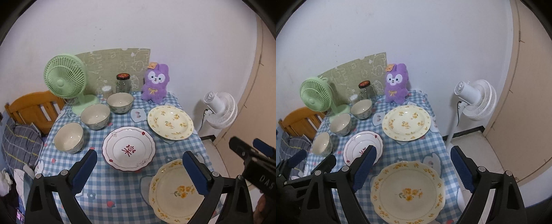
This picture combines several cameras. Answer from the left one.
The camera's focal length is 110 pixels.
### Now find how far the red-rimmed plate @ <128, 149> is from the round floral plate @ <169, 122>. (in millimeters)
227 mm

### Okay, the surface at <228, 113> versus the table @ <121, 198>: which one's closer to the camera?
the table @ <121, 198>

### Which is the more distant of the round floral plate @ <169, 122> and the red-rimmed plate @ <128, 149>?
the round floral plate

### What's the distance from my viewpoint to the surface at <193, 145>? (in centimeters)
38.5 cm

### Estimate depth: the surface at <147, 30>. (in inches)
15.7 in

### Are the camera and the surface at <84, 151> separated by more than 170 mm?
yes

